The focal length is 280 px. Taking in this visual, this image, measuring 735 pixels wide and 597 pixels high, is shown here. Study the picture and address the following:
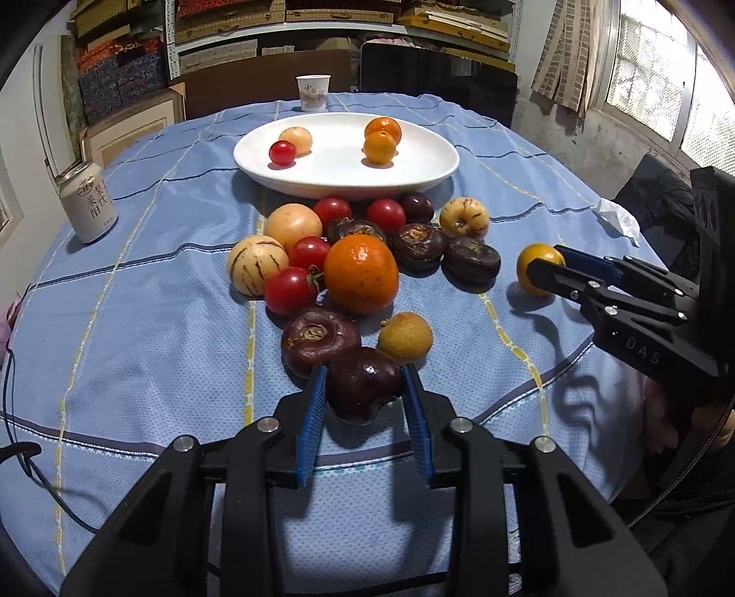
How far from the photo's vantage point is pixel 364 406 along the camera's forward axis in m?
0.10

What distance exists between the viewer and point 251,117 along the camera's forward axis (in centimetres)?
48.1

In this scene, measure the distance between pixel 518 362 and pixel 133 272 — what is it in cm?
30.5

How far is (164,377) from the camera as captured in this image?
133 mm

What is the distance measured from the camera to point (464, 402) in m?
0.14

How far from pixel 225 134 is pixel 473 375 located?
0.54 metres

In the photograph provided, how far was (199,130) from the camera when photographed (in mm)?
445

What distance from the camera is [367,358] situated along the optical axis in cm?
11.2

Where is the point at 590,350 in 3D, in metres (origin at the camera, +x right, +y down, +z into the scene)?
(0.160, 0.033, 0.150)

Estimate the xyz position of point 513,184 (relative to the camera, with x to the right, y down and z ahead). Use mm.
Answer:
(202, -159, 319)

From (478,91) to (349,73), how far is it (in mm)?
1076

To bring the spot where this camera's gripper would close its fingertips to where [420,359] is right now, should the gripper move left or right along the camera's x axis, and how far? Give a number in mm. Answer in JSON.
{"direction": "right", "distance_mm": 31}

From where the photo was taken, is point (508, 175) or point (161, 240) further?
point (508, 175)

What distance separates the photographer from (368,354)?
0.11 meters

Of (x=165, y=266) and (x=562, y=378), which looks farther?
(x=165, y=266)

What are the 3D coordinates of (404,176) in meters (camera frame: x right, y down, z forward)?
(0.044, -0.137, 0.283)

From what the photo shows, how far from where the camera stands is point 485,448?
0.06 metres

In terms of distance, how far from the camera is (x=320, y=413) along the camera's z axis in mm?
96

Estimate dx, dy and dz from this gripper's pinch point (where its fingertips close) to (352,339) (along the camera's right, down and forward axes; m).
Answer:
(-0.005, -0.016, 0.011)

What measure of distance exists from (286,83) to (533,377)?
58.16 inches

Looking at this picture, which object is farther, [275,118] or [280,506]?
[275,118]

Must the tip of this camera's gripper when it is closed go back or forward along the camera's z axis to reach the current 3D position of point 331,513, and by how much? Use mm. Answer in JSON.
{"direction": "back", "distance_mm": 33}

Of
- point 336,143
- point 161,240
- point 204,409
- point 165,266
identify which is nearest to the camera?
point 204,409

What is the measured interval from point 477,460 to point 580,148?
5.769 feet

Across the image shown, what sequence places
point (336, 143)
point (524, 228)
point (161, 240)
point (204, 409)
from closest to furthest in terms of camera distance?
point (204, 409), point (161, 240), point (524, 228), point (336, 143)

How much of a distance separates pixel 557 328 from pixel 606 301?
0.07 meters

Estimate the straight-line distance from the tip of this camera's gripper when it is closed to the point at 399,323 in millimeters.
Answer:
33
